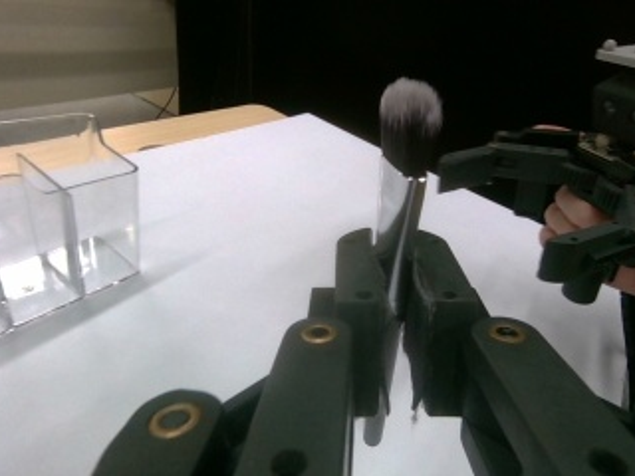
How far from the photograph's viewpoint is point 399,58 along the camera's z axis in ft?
3.700

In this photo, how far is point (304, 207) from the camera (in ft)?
1.465

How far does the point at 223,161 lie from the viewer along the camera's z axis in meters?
0.490

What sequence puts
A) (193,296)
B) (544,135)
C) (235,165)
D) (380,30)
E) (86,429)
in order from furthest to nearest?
(380,30), (235,165), (193,296), (544,135), (86,429)

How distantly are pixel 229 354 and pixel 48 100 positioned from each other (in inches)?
60.33

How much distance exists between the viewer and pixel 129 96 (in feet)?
6.105

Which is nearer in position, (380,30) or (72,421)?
(72,421)

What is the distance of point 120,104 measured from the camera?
1.834m

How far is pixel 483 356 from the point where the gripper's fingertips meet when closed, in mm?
50

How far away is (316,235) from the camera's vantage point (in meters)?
0.409

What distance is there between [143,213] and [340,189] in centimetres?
21.1

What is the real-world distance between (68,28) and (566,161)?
1.601 metres

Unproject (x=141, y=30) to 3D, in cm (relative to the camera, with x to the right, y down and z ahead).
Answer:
(-63.6, -75.4, 160.5)

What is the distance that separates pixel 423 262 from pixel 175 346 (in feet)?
0.752

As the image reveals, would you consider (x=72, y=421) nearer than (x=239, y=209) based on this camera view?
Yes

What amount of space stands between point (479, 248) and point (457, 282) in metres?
0.393

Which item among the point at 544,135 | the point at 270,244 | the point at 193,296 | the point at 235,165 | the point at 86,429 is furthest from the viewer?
the point at 235,165

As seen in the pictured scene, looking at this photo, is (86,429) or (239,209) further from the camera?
(239,209)

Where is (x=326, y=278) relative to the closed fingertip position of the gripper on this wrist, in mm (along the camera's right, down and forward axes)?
(-10, 27, 248)

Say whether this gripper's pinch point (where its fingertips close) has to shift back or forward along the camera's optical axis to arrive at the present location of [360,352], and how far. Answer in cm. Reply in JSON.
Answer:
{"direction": "back", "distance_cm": 3.6}

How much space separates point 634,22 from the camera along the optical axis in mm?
808

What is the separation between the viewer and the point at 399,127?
7.8 centimetres

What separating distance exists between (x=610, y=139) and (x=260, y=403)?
26.6 cm

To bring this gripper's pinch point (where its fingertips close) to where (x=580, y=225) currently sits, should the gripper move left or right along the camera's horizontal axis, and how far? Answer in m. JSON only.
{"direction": "right", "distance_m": 0.145}

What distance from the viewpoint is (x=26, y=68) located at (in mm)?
1368

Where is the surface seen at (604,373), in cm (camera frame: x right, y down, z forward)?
(23.1, 11.0, 33.0)

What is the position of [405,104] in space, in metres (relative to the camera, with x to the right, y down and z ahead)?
(0.016, -0.024, 0.077)
